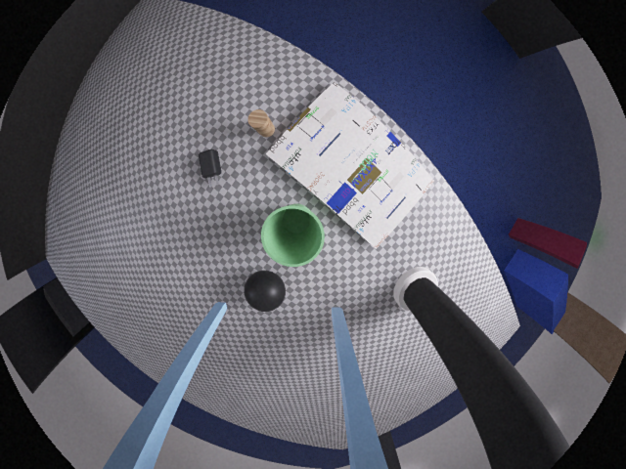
Along the viewing direction, how far away is the book seen at (352,164)? No need to be exact. Answer: 28 cm
Along the viewing direction, how far away is the plug seen at (209,165)? No need to be exact. Answer: 27 cm
Along the viewing direction, how far away is the surface at (410,248)? No need to be exact. Answer: 34 cm
Along the viewing direction, how far away is the ball seen at (264,290)? No need to be exact. Answer: 28 cm
